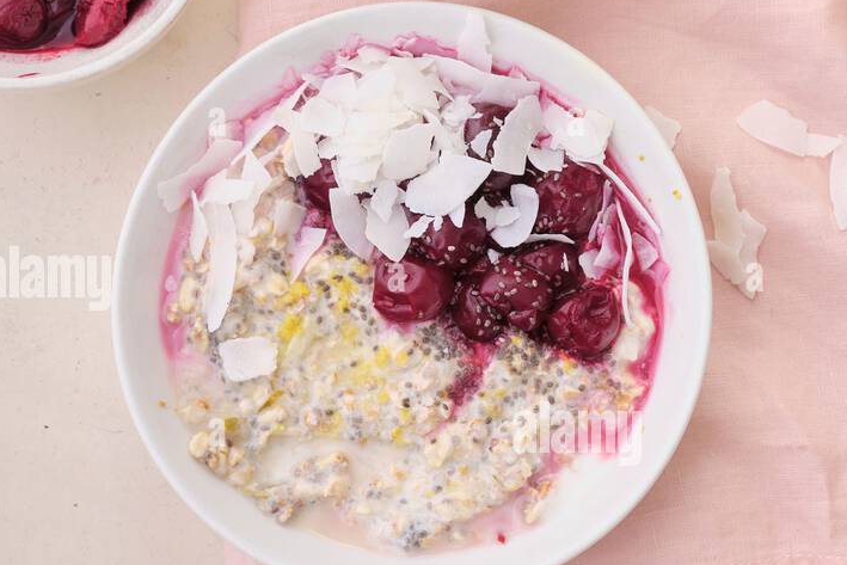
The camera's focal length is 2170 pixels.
**Depth of the coconut flake at (220, 263) from the viewer? (in centimeters) Tell me briefly.**
Looks like 59.6 cm.

**Is the gap between the camera and the white ceramic bowl at (576, 485) smaller than 100 cm? (yes/no)**
Yes.

**Please tell me the depth of the pink linen napkin as seen from the camera. (in centimeters) Tell me briefly.**
Roughly 64.6 cm.

**Give me the range from the camera to the spot at pixel (84, 472). (in centimeters) Answer in a sentence.**
I'd say 65.7 cm.

**Please tell me the depth of the spot at pixel (274, 124) as seen from the camera. (in centimeters) Answer in a sentence.**
It's about 60.0 cm away.

